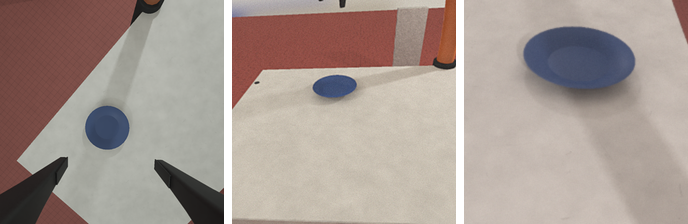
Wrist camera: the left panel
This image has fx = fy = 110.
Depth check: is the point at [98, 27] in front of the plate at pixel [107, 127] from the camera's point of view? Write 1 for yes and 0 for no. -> 0
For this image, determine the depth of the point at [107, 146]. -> 40.1 centimeters
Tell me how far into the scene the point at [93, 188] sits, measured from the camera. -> 42.1 centimeters
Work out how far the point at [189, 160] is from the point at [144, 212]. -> 26.2 centimeters
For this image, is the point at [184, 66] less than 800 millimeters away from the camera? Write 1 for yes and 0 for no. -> 1
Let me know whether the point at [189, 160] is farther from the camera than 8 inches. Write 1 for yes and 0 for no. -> 1
